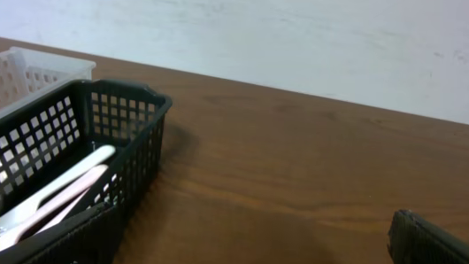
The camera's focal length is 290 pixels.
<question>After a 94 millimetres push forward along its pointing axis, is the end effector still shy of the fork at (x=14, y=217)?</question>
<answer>yes</answer>
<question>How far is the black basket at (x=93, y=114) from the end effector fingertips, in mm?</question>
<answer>Straight-line range from the fingertips to the black basket at (x=93, y=114): 333 millimetres.</answer>
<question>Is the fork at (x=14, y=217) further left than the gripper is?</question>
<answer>yes</answer>
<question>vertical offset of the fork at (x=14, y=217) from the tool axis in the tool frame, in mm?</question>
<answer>The up/down move of the end effector in its own frame that lines it up with the fork at (x=14, y=217) is 115 millimetres down.</answer>
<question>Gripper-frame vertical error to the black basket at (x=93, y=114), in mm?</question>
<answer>The gripper's vertical error to the black basket at (x=93, y=114), expressed in its own frame, is 67 millimetres down.</answer>
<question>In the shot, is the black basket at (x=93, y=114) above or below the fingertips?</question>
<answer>The black basket at (x=93, y=114) appears above the fingertips in the shot.</answer>
